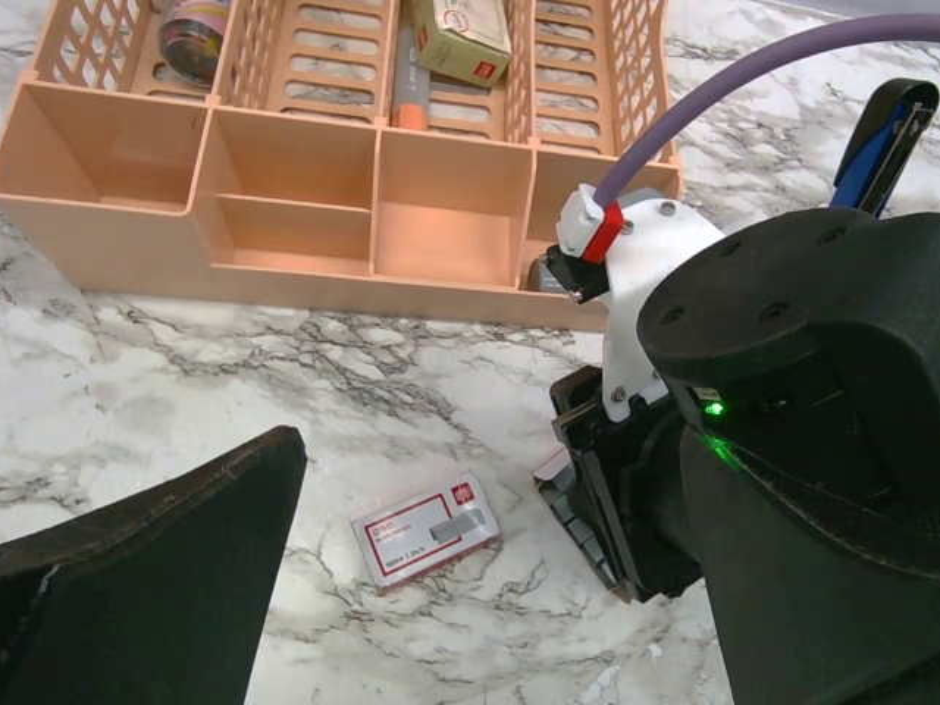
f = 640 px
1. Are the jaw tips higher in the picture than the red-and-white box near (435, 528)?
Yes.
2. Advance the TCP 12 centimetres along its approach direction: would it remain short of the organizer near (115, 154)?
Yes
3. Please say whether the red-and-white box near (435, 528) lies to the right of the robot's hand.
No
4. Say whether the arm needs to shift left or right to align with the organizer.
Left, that's it.
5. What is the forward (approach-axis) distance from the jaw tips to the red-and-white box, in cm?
Approximately 6.3 centimetres.
